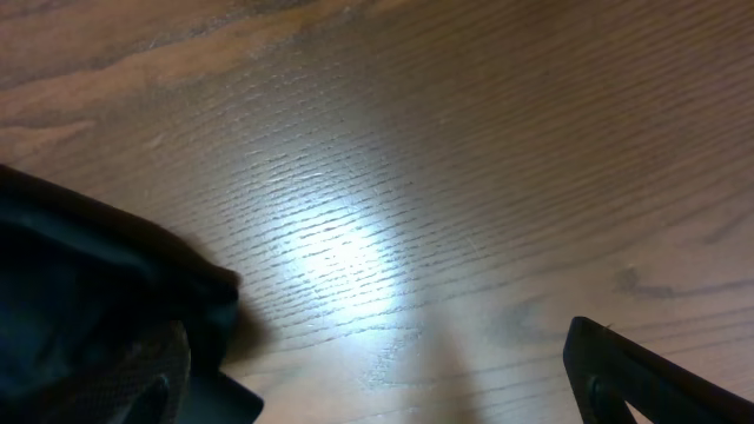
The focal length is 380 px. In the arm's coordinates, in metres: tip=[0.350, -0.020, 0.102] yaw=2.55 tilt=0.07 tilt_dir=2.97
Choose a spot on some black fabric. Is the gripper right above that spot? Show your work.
Black fabric: at (96, 283)
Spot straight below the gripper: (360, 192)
Gap right in the picture ≈ -0.145 m
Gap up in the picture ≈ -0.047 m
Picture right, in the arm's axes = (cos(yaw), sin(yaw)) = (cos(2.55), sin(2.55)) = (-0.830, 0.558)
Picture up, in the arm's axes = (-sin(yaw), cos(yaw)) = (-0.558, -0.830)
Move = gap right * picture right + gap up * picture up = -0.145 * (-0.830, 0.558) + (-0.047) * (-0.558, -0.830) = (0.147, -0.042) m
Goal = tip + move = (0.350, -0.020) + (0.147, -0.042) = (0.497, -0.062) m
Distance to move = sqrt(0.147^2 + (-0.042)^2) = 0.153 m
Lined up (within 0.02 m)? 0.153 >= 0.02, so no
